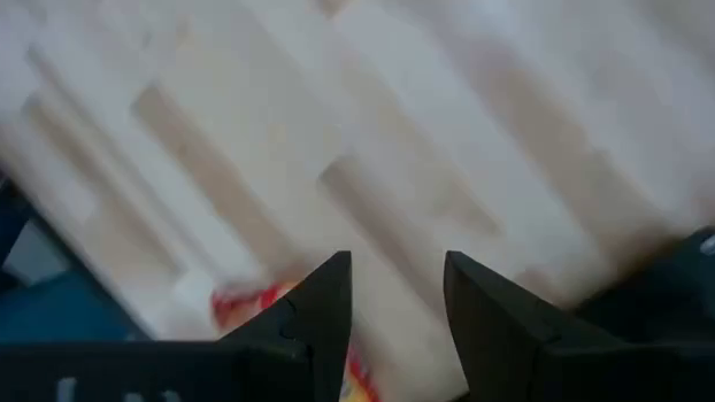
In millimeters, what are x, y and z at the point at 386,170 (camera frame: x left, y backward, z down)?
(-23, -282, -23)

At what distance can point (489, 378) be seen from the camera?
0.074m

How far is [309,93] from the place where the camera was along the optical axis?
285 millimetres

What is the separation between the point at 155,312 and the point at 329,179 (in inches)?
8.87

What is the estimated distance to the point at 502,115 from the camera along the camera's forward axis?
25.6 centimetres

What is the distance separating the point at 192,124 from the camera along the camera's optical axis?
0.313 metres

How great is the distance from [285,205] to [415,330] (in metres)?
0.149

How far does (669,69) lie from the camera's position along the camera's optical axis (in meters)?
0.228

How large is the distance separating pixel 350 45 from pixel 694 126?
23.6cm

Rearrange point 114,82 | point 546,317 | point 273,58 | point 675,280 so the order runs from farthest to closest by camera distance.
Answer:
point 114,82
point 273,58
point 675,280
point 546,317

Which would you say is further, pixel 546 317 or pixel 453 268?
pixel 453 268

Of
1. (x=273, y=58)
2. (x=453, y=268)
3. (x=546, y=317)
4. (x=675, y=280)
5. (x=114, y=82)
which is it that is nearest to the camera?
(x=546, y=317)

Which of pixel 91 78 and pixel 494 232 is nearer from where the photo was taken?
pixel 494 232

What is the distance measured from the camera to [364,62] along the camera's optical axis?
0.272 metres

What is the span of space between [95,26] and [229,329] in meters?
0.278

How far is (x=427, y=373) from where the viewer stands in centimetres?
30.6

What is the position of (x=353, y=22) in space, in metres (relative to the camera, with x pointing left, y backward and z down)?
(0.003, -0.268, -0.130)

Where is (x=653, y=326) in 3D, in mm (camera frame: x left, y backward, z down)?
(-189, -229, 81)

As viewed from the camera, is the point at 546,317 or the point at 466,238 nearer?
the point at 546,317

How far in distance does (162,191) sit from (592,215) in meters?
0.348

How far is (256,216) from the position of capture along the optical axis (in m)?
0.316

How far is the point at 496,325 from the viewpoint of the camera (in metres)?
0.070

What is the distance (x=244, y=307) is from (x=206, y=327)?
0.253 ft
